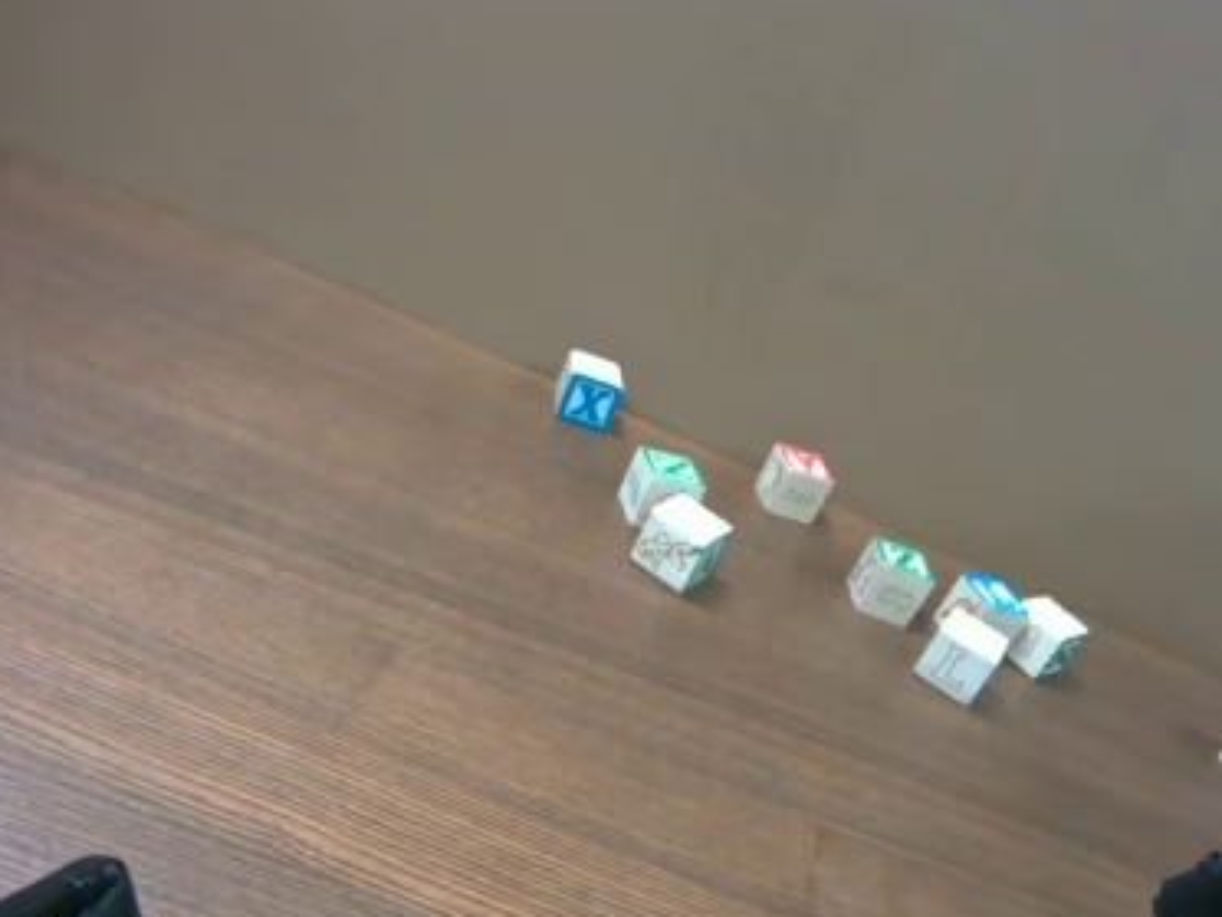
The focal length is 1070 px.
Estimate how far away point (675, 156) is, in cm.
55.3
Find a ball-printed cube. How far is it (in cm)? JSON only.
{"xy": [684, 534], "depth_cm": 47.5}
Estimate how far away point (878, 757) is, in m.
0.437
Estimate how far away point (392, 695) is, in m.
0.352
